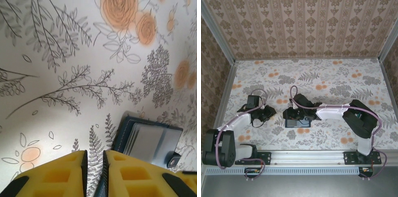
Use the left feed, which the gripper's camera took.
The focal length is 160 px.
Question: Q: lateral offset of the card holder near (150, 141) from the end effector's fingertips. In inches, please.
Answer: For the card holder near (150, 141): 2.6 inches to the right.

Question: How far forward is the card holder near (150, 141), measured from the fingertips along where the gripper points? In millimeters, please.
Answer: It's 78 millimeters.

